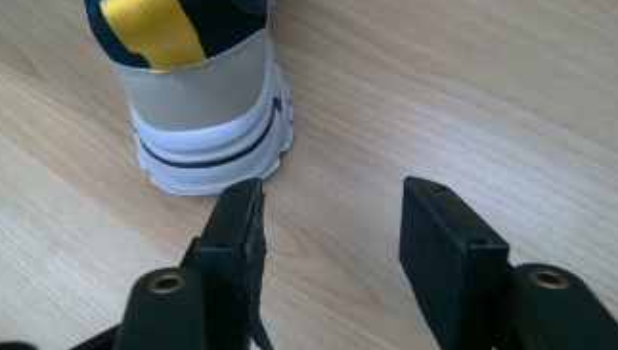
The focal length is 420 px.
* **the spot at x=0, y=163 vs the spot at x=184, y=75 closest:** spot at x=184, y=75
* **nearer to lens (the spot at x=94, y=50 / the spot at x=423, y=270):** spot at x=423, y=270
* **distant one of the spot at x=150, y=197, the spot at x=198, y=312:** spot at x=150, y=197
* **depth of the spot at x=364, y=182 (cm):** 21
